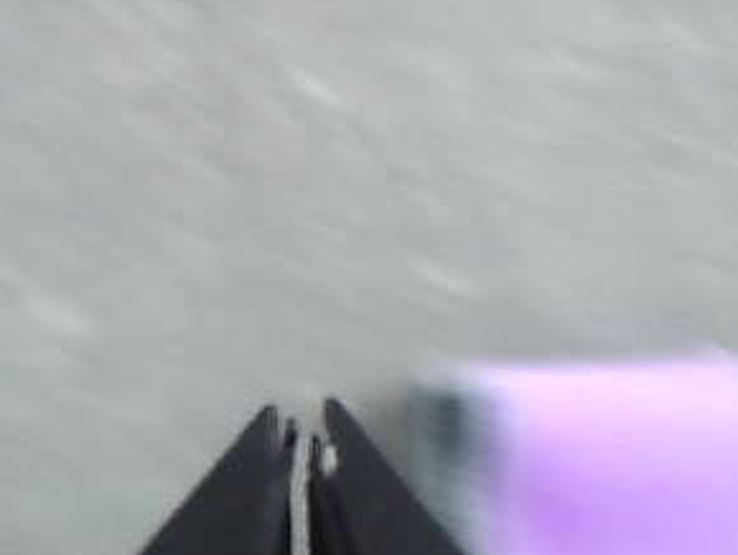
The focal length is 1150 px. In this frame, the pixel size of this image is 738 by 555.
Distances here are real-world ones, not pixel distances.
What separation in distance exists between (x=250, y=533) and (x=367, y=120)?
1.066ft

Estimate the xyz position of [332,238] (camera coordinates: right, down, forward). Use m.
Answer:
(-0.012, -0.013, 0.368)

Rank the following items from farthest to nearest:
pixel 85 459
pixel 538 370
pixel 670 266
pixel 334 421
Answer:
pixel 670 266 → pixel 538 370 → pixel 85 459 → pixel 334 421

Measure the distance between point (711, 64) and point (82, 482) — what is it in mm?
351

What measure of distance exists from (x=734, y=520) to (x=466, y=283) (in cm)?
10.2

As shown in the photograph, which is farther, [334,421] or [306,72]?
[306,72]

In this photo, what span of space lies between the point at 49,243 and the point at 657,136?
0.828 ft

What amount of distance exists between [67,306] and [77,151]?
0.062 metres

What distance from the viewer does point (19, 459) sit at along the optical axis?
0.926ft

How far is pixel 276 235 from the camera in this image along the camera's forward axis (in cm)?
36.0

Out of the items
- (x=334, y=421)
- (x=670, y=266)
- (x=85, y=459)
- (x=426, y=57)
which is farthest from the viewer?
(x=426, y=57)

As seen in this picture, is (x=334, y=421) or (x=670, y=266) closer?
(x=334, y=421)

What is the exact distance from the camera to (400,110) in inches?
16.62

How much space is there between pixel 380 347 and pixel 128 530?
3.80 inches

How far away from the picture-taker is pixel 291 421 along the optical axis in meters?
0.121

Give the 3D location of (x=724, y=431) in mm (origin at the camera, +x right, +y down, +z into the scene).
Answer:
(100, 43, 341)

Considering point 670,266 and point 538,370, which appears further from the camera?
point 670,266

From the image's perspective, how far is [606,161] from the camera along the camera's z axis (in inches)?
17.41

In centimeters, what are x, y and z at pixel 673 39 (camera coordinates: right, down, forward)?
(13.6, -10.7, 52.1)

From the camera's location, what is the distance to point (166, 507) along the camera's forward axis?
287 millimetres

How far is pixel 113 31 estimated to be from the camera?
39.8 cm

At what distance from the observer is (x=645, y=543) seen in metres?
0.312

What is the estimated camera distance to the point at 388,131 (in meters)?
0.412
